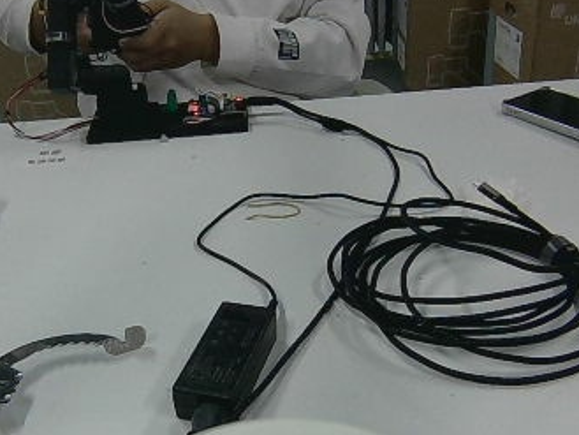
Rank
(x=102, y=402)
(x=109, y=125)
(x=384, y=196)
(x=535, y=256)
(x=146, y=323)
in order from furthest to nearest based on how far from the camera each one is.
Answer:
(x=109, y=125) > (x=384, y=196) > (x=535, y=256) > (x=146, y=323) > (x=102, y=402)

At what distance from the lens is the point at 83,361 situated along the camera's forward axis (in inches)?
24.54

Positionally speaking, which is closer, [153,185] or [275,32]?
[153,185]

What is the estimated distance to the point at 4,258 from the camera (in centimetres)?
76.1

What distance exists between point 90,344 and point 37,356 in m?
0.043

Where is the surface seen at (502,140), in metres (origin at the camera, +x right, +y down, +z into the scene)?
(0.233, -0.084, 0.928)

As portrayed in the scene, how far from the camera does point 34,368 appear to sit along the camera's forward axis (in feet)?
2.029

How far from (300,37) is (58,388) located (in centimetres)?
82.1

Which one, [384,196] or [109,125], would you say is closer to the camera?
[384,196]

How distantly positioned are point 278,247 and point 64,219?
230 millimetres

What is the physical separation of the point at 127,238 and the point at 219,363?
0.253 meters

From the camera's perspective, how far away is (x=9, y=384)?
576mm

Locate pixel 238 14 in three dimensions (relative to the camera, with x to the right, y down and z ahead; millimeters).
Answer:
(-81, -315, 1298)

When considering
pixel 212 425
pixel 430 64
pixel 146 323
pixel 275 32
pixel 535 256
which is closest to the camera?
pixel 212 425

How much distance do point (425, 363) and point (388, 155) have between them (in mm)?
353

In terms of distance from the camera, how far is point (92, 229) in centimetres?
80.2

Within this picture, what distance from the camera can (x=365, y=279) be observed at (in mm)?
691

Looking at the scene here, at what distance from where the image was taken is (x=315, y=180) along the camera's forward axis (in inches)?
34.25

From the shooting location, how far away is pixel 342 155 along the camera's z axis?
36.06 inches

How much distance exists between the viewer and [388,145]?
0.931 metres

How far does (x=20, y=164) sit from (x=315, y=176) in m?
0.349

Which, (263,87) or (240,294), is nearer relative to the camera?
(240,294)

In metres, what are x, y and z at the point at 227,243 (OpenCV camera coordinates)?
(-0.058, 0.025, 0.768)
